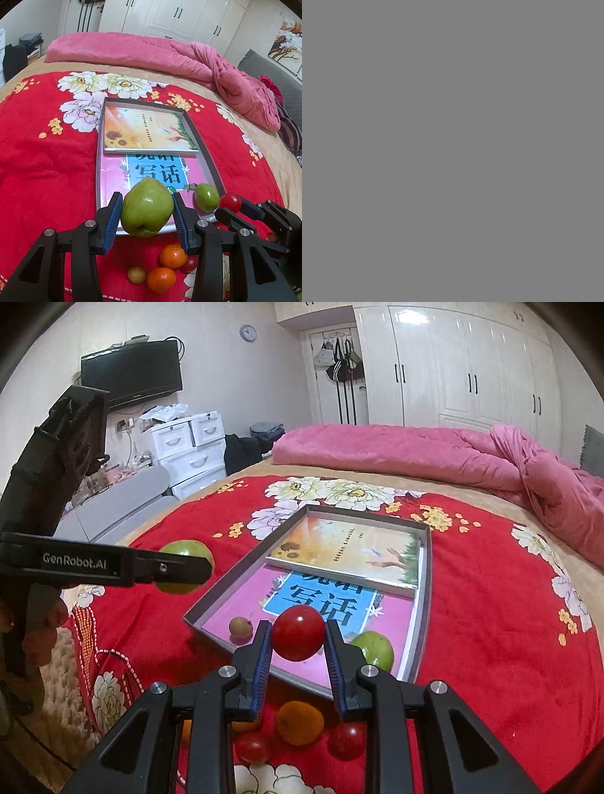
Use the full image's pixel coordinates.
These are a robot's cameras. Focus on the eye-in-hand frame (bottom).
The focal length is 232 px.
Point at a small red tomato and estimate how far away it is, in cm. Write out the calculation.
Location: (298, 637)
Opposite edges: (277, 654), (319, 613)
Size in the image = √((319 - 277)² + (654 - 613)²) = 59 px
Physical size ≈ 2.9 cm
Depth = focal length × physical size / size in the image = 232 × 2.9 / 59 = 11.4 cm
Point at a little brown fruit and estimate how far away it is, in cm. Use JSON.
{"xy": [239, 628], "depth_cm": 21.9}
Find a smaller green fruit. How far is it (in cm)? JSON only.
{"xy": [374, 652], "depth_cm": 16.5}
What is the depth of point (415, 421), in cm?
190.0
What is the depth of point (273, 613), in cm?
25.6
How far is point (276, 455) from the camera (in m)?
0.833
